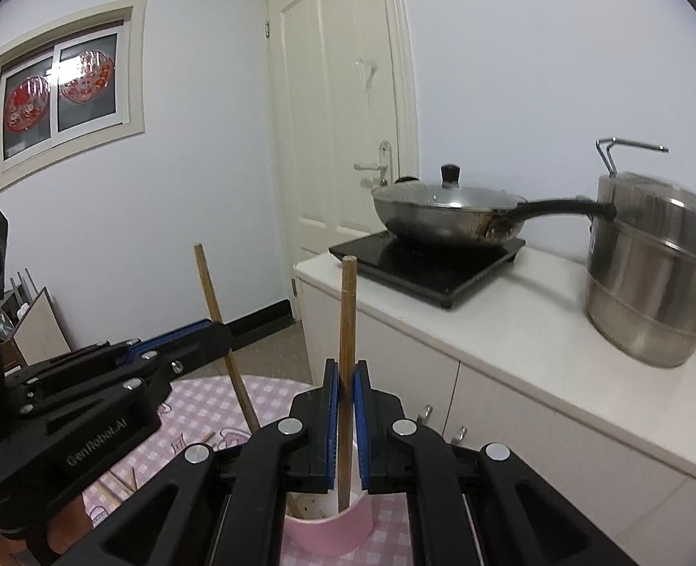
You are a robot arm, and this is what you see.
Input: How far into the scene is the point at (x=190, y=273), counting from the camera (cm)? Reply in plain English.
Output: The camera sees the point at (x=190, y=273) at a depth of 145.4 cm.
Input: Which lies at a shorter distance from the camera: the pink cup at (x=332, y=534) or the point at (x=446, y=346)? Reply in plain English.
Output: In the depth comparison of the pink cup at (x=332, y=534) and the point at (x=446, y=346), the closer one is the pink cup at (x=332, y=534).
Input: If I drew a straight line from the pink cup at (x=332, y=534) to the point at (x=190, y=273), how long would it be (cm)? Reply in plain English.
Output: The distance separating the pink cup at (x=332, y=534) and the point at (x=190, y=273) is roughly 156.0 cm.
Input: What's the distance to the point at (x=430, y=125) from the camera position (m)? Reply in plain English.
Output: The point at (x=430, y=125) has a depth from the camera of 0.777 m.
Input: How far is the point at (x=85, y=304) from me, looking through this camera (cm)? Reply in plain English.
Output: Along the camera's viewing axis, the point at (x=85, y=304) is 109.9 cm out.
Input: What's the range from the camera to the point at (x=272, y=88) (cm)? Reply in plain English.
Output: Measured from the camera, the point at (x=272, y=88) is 130.8 cm away.
